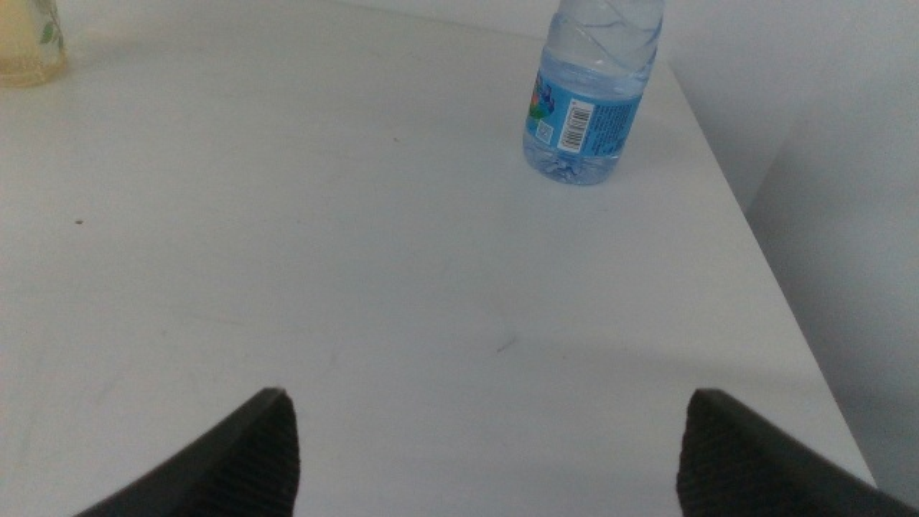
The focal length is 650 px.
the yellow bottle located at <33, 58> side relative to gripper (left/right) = left
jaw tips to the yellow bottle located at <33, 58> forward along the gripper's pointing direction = 12.4 inches
